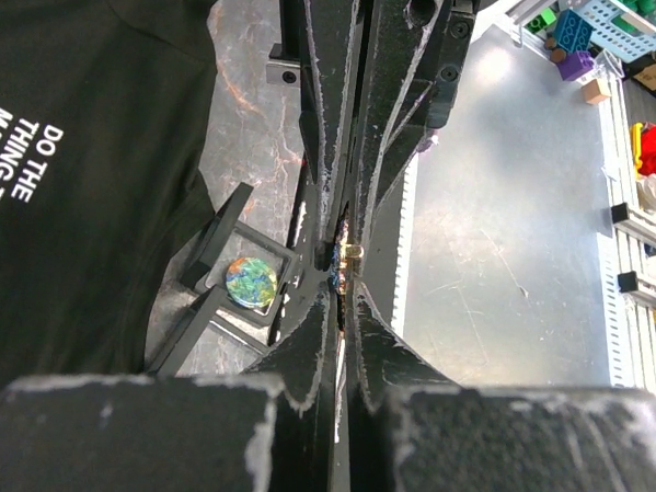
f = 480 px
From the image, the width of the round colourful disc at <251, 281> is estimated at 4.5 cm.
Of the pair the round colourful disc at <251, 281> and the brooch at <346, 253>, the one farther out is the round colourful disc.
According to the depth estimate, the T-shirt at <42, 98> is 35.2 cm from the camera.
